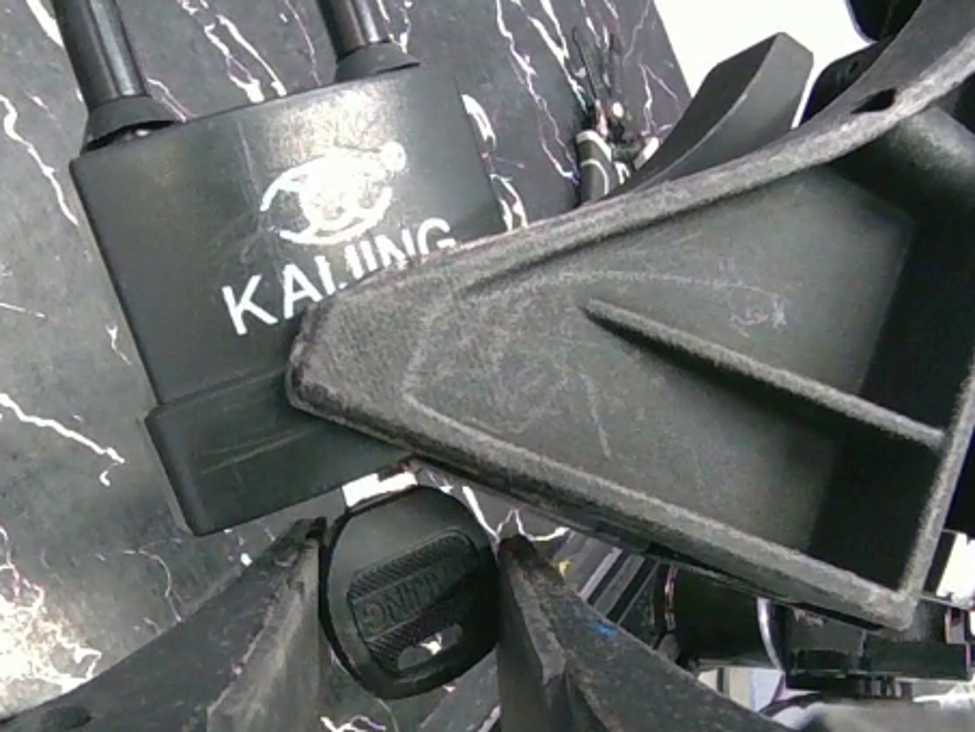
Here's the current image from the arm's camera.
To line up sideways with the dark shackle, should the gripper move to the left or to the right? Left.
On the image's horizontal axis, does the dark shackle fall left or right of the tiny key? Left.
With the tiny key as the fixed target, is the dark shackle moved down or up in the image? Down.
